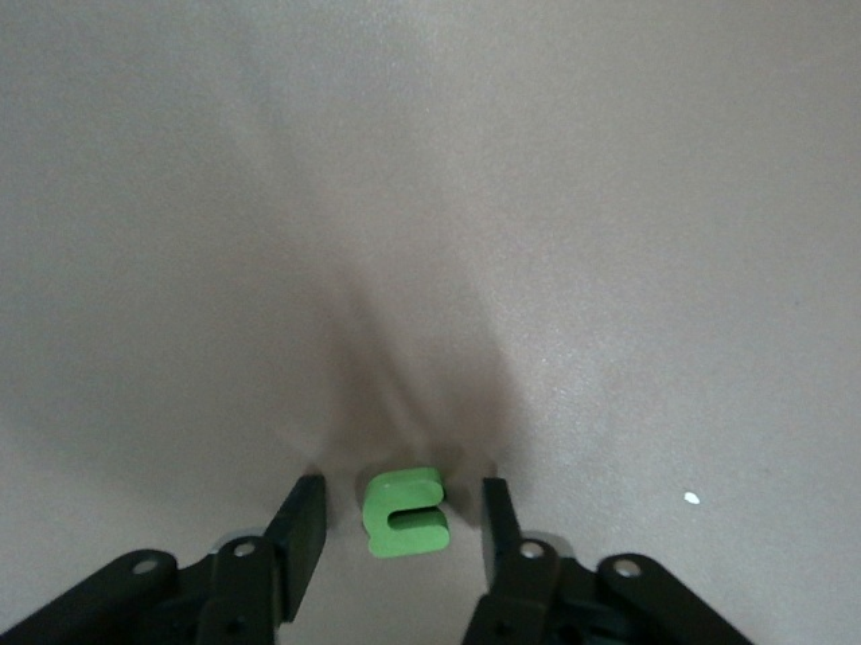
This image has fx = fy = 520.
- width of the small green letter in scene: 2.1 cm.
